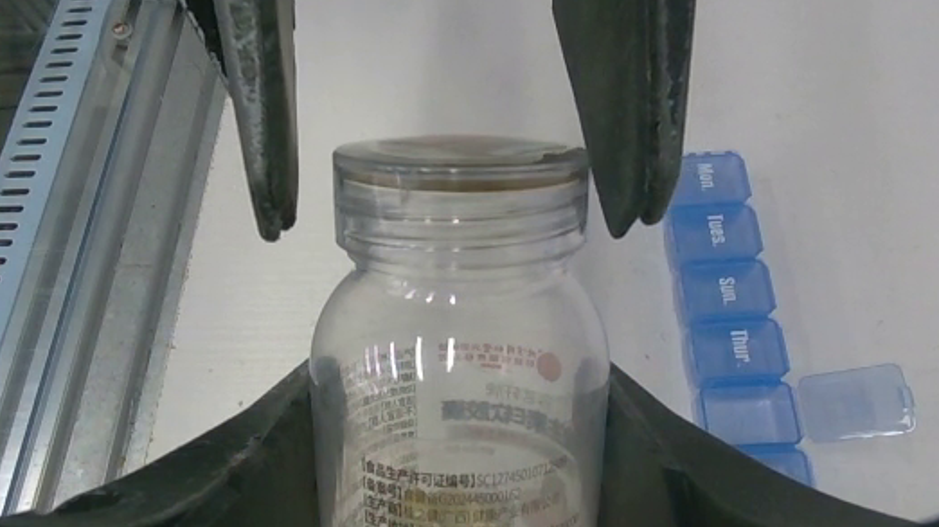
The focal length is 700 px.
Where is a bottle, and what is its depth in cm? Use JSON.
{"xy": [459, 366], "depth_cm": 10.5}
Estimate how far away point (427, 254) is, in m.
0.105
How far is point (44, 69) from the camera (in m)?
0.421
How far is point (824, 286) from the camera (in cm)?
33.0
